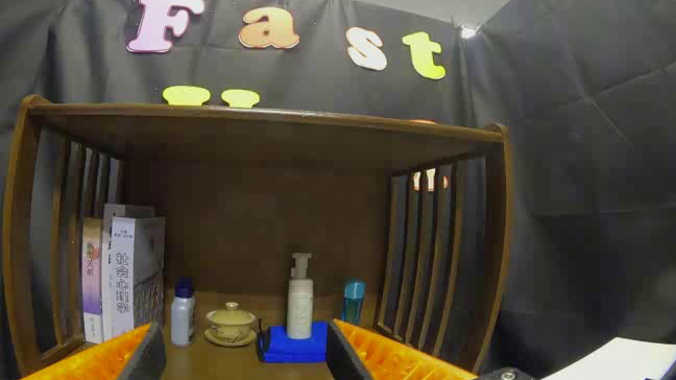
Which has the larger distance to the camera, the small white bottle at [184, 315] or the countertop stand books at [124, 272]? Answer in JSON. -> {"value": "small white bottle"}
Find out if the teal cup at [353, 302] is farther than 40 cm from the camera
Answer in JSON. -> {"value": true}
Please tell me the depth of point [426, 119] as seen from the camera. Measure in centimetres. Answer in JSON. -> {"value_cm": 121.4}
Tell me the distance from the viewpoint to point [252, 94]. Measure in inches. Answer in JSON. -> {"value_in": 40.8}
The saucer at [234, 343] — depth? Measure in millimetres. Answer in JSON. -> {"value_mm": 491}
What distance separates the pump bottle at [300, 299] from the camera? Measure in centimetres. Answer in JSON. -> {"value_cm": 55.3}
